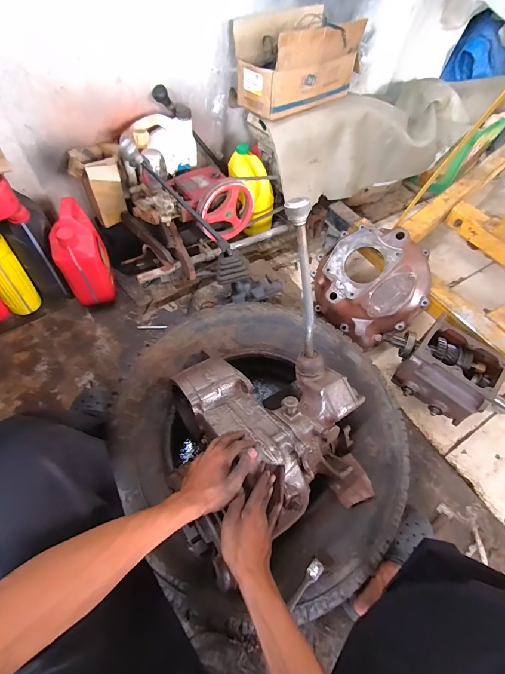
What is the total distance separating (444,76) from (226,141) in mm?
1099

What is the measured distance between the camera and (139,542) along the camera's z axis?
390mm

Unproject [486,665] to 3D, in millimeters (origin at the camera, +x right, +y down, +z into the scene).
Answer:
(224, 314, 318)

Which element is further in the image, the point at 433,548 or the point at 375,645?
the point at 433,548

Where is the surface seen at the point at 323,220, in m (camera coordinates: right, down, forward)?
(0.272, -0.448, 1.276)

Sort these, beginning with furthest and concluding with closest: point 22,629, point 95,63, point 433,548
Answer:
point 95,63 → point 433,548 → point 22,629

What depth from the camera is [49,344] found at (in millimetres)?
1024

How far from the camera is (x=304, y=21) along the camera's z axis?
0.91m

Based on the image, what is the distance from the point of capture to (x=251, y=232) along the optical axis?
1214 mm

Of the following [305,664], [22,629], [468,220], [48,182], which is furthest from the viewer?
[468,220]

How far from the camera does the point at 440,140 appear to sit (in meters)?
1.28

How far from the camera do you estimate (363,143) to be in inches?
43.31

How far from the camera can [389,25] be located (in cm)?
121.7

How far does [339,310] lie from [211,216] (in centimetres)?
48.0

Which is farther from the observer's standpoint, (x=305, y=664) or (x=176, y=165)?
(x=176, y=165)

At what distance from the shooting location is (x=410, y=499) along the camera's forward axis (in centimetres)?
90.0

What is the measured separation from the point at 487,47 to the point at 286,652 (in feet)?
6.81

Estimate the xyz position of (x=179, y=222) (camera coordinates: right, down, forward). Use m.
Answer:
(-0.228, -0.356, 1.035)

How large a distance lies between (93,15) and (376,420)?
1.14 meters

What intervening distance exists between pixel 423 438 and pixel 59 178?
1.33m

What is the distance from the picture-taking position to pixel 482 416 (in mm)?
985

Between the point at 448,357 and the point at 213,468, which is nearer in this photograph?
the point at 213,468

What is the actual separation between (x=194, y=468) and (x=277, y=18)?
1.25 metres
